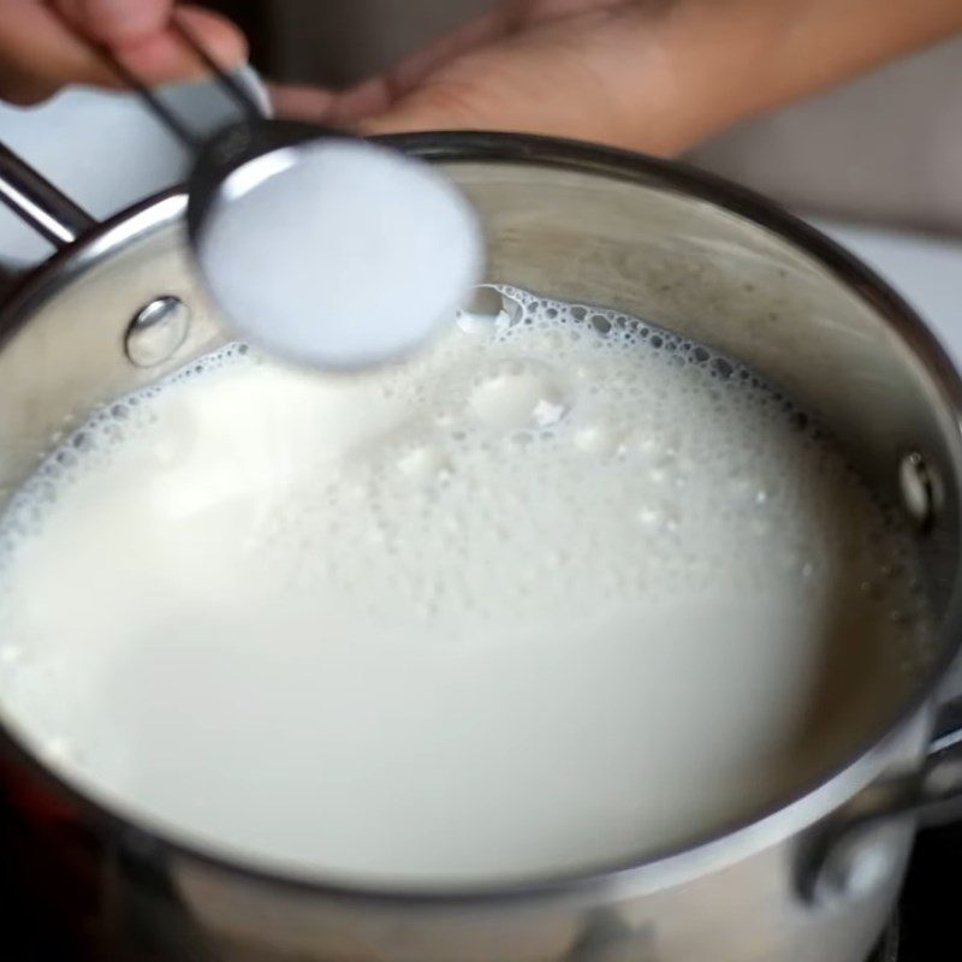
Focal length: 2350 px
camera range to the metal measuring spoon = 341 mm
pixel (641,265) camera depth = 371 mm
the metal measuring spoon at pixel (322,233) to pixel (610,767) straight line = 89 mm
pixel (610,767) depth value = 311 mm
